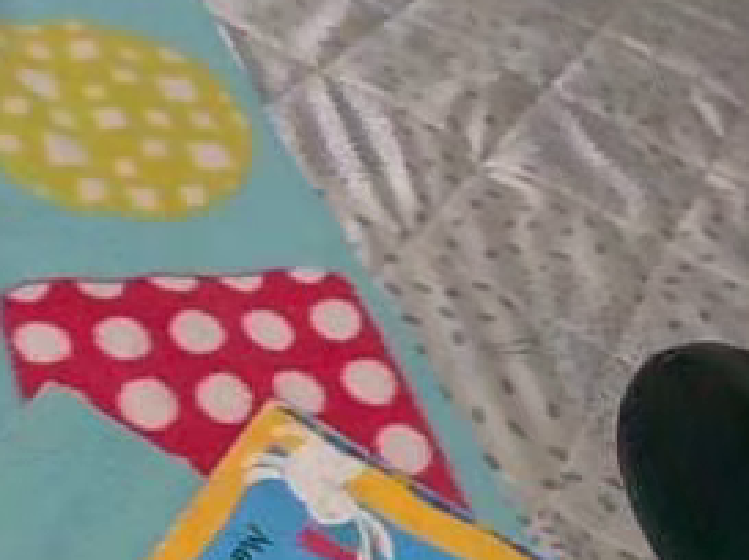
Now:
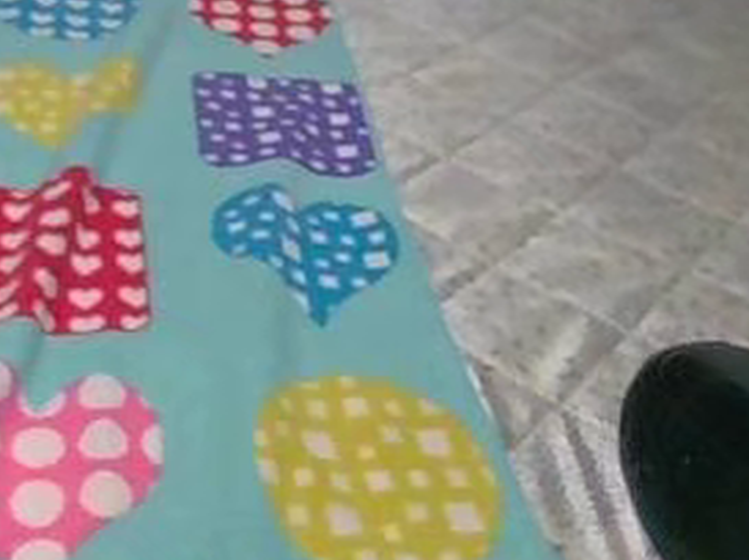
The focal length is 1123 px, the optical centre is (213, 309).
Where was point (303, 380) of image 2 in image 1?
[20, 23]
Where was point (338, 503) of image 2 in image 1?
[59, 135]
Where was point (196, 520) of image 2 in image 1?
out of view
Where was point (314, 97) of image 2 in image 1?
out of view
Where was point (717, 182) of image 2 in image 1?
out of view
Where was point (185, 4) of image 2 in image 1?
out of view
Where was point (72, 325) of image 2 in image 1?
out of view
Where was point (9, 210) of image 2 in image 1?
out of view
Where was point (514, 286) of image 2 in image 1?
out of view
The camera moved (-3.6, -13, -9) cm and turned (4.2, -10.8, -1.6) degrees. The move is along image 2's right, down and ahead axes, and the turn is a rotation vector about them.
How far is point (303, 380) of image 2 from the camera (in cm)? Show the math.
In image 1: (20, 23)
Lens distortion: small
With the camera's turn undone = (20, 23) rotated by (-4.2, 10.8, 1.6) degrees = (242, 110)
Parallax in y = 110 - 380 = -270 px
Pixels from centre = 110 - 309 = -199 px
Depth = (focal length * move down - pixels from centre * move ahead) / parallax = (1123 * (-13) - (-199) * (-9)) / (-270) = (-14599 - 1791) / (-270) = -16390 / (-270) = 60.7 cm
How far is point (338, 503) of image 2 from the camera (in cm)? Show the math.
In image 1: (59, 135)
Lens distortion: small
With the camera's turn undone = (59, 135) rotated by (-4.2, 10.8, 1.6) degrees = (276, 218)
Parallax in y = 218 - 503 = -285 px
Pixels from centre = 218 - 309 = -91 px
Depth = (focal length * move down - pixels from centre * move ahead) / parallax = (1123 * (-13) - (-91) * (-9)) / (-285) = (-14599 - 819) / (-285) = -15418 / (-285) = 54.1 cm
